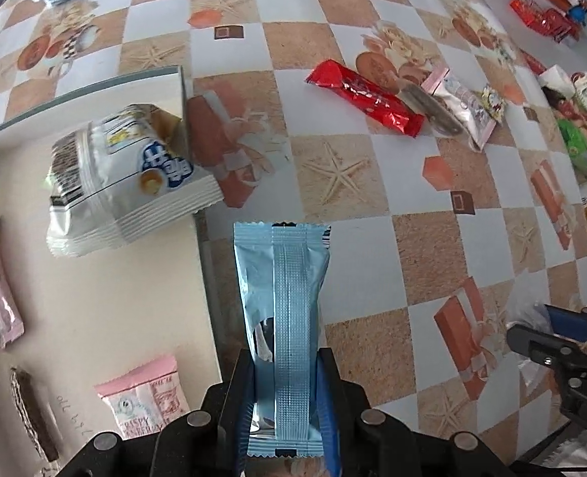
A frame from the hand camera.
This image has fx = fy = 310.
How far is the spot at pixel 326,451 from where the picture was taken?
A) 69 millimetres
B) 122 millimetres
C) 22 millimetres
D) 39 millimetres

A

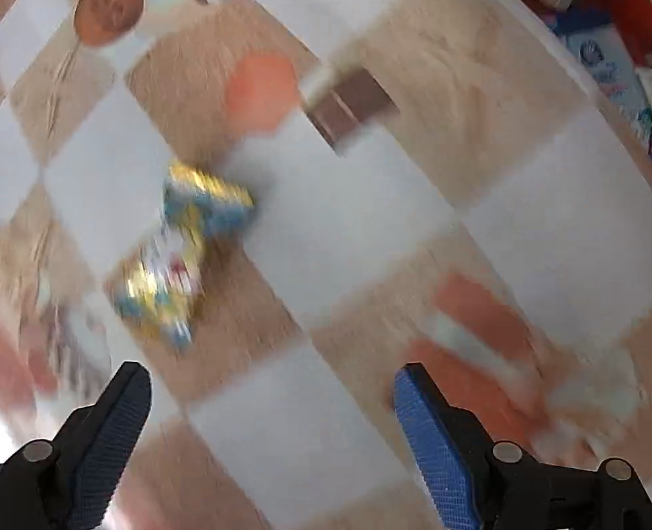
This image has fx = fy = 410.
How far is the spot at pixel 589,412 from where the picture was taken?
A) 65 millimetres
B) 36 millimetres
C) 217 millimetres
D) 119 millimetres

D

